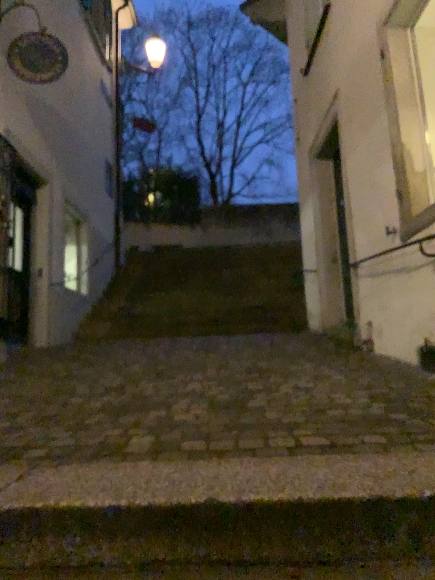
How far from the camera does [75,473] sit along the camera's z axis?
1.47 m

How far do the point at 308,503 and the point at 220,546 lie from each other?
0.81ft

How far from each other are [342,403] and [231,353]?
1894 millimetres

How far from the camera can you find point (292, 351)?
4.11 m

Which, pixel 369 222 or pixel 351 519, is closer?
pixel 351 519

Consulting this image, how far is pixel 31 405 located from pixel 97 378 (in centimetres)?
72

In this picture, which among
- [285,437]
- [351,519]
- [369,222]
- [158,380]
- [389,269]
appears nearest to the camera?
[351,519]

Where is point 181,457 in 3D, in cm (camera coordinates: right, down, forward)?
(-11, 56, 158)

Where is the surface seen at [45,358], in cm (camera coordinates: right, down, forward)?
(-151, 66, 432)

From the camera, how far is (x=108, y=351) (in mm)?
4516

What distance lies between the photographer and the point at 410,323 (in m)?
3.40

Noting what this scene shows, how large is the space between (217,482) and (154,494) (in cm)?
18

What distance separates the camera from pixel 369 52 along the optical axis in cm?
384

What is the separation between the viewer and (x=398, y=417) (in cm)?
196

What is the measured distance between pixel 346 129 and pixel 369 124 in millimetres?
470

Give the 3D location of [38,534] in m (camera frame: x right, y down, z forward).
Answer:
(-0.45, 0.64, 1.24)

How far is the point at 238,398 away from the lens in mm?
2459

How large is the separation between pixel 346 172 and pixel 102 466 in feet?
12.5

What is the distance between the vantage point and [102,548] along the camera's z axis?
48.7 inches

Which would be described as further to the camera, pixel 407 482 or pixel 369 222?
pixel 369 222

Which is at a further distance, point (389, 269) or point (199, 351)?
point (199, 351)

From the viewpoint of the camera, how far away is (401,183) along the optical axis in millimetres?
3471

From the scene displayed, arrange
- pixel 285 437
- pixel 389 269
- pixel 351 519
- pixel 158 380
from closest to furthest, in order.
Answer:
pixel 351 519
pixel 285 437
pixel 158 380
pixel 389 269
